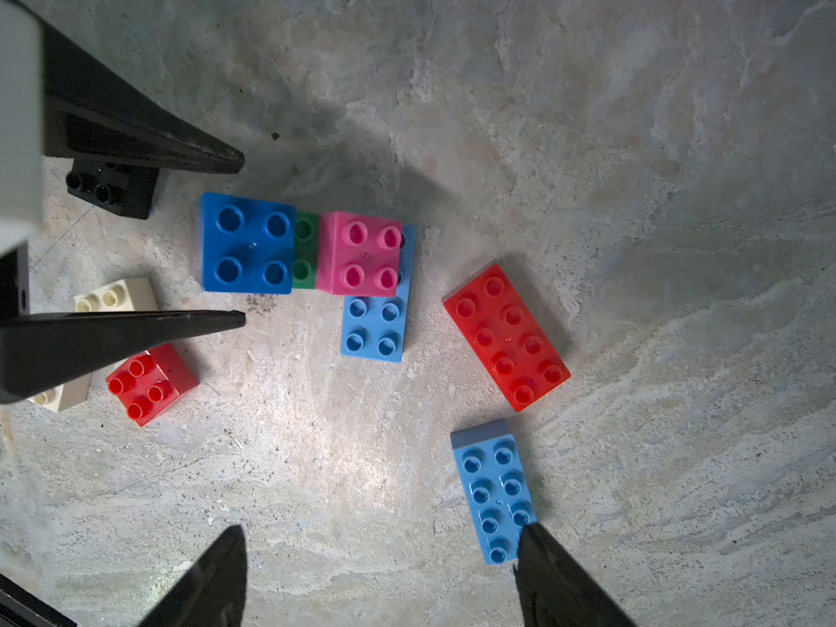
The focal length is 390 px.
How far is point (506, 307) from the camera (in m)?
0.179
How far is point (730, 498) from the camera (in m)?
0.203
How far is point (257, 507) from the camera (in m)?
0.234
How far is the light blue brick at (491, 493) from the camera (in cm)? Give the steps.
Physical span ≈ 3.0 cm
Edge pixels: (467, 500), (527, 484)
Span in the image = √((527 - 467)² + (500 - 484)²) = 62 px
Depth = focal length · physical span / span in the image = 390 · 3.0 / 62 = 18.9 cm
